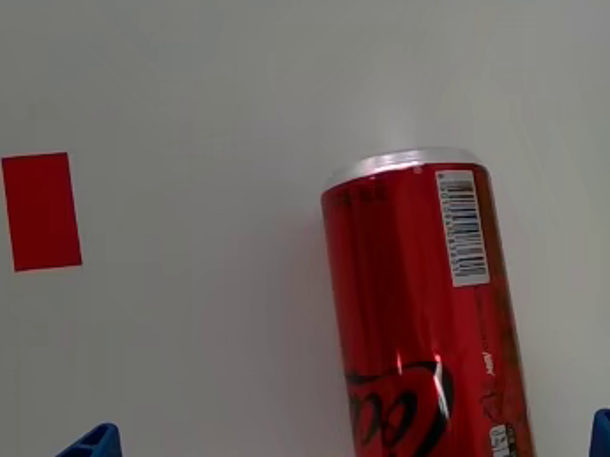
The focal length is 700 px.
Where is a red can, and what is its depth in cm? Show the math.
Position in the image: (439, 413)
Edges: (343, 357), (513, 332)
Span in the image = √((513 − 343)² + (357 − 332)²) = 172 px
Real span ≈ 4.8 cm
Depth = focal length × real span ÷ span in the image = 700 × 4.8 ÷ 172 = 19.5 cm
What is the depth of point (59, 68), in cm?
22.1
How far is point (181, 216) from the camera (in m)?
0.223
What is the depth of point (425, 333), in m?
0.185
